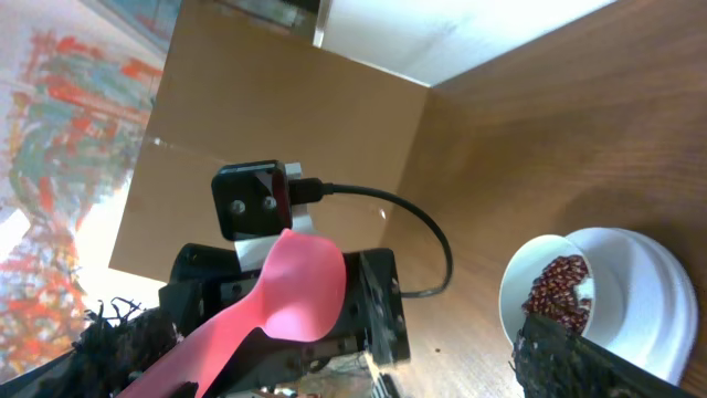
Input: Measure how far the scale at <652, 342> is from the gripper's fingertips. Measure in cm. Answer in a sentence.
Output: From the end effector fingertips to the scale at <652, 342> it is 31.5 centimetres.
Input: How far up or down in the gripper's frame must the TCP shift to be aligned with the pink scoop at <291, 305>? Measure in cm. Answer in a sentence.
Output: The TCP, moving up or down in the gripper's own frame to center on the pink scoop at <291, 305>, needs to go 2.3 centimetres down.
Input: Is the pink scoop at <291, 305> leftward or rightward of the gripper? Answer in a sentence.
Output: In the photo, the pink scoop at <291, 305> is found to the left of the gripper.
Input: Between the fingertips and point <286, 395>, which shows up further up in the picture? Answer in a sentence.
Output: In the picture, the fingertips appear further up.
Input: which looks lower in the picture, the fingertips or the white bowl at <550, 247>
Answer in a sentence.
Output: The fingertips are lower in the picture.
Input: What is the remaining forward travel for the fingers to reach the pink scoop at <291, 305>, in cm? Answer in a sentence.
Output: Ignoring sideways offset, the pink scoop at <291, 305> is ahead of the fingertips along the tool axis by 3.6 centimetres.
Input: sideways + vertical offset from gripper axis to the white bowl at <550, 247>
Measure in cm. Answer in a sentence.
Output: The sideways and vertical offset from the gripper's axis to the white bowl at <550, 247> is 20.6 centimetres right and 12.8 centimetres down.
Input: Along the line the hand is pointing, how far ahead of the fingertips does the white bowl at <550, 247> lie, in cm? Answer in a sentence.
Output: The fingertips would draw level with the white bowl at <550, 247> after a forward move of 24.5 centimetres.
